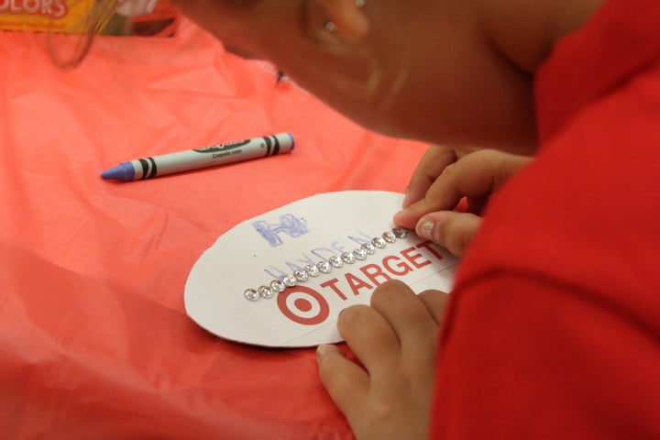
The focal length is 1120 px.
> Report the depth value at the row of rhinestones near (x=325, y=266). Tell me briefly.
Roughly 445 mm.
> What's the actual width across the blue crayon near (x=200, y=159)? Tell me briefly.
Roughly 8 mm.
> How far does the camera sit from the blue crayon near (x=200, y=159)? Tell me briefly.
511 mm from the camera.
